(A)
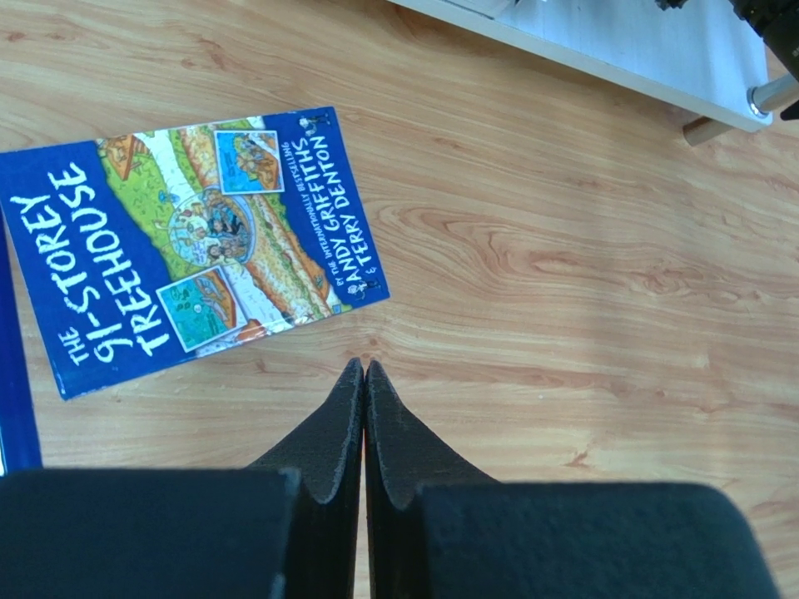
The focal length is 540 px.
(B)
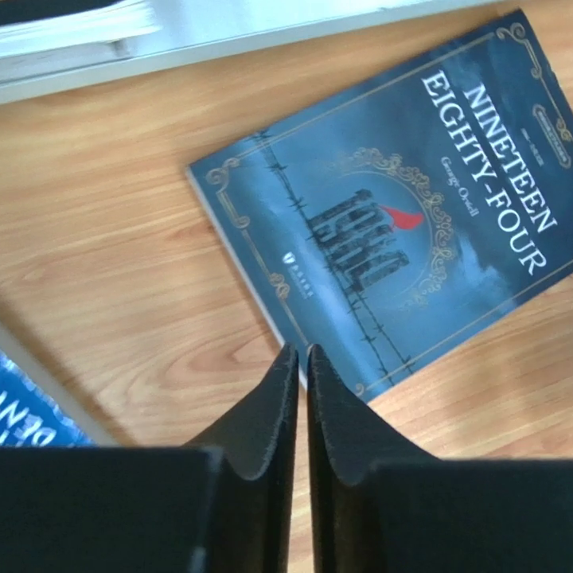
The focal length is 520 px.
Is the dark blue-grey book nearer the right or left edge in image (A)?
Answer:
Left.
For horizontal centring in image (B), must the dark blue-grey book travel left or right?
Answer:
Left.
